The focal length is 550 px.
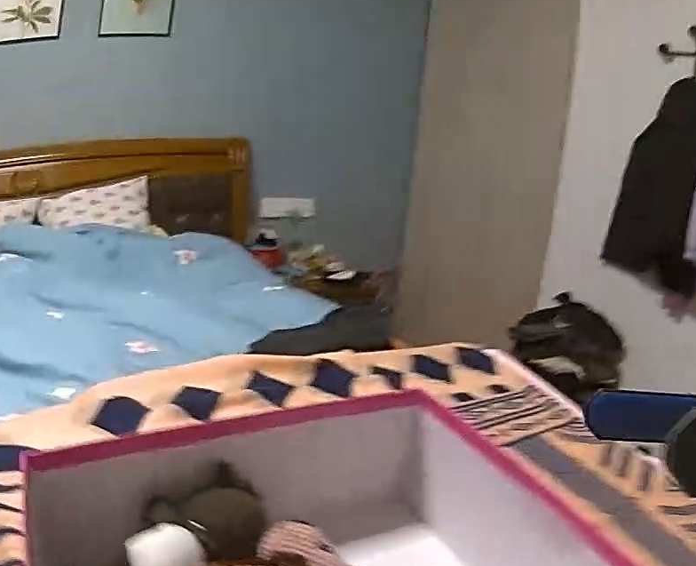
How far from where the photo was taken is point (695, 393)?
143.9 centimetres

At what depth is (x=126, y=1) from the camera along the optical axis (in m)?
1.876

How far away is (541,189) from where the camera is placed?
1.995 m

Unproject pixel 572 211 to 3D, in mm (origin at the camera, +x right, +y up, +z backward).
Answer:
(807, 296, -1888)

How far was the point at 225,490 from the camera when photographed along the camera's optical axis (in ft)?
1.065

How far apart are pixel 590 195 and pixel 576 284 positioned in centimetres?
33.3

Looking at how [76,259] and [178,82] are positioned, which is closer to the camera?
[76,259]

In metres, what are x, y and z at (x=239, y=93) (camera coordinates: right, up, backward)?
(-0.446, 0.821, -2.193)

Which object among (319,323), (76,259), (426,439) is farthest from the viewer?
(76,259)

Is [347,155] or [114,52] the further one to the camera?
[347,155]

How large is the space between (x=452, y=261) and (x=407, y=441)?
207.2cm

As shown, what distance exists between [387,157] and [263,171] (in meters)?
0.608

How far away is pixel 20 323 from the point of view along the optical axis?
1045 millimetres

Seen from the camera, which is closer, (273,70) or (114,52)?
(114,52)

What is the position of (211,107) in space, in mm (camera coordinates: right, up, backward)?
(-551, 758, -2159)

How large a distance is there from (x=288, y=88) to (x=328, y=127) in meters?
0.260

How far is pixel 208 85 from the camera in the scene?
2.130 meters

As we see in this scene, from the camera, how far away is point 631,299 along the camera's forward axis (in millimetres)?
1671

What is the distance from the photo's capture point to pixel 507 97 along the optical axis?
211.8cm

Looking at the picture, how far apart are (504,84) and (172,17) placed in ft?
4.457

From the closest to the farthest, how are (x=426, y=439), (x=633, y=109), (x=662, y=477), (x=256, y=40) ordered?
(x=426, y=439) < (x=662, y=477) < (x=633, y=109) < (x=256, y=40)

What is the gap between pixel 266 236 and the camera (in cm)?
239.4

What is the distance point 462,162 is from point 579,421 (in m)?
1.899
